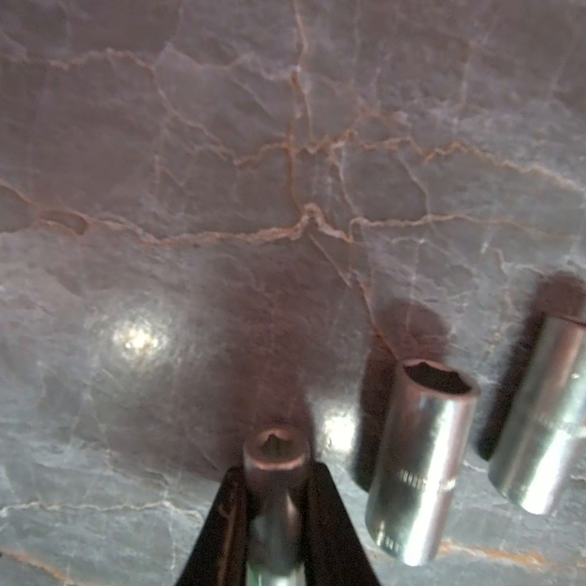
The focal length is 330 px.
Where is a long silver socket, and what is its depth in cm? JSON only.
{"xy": [423, 446], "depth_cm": 7.9}
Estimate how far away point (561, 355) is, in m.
0.08
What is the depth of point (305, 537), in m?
0.08
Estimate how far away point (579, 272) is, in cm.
8.8
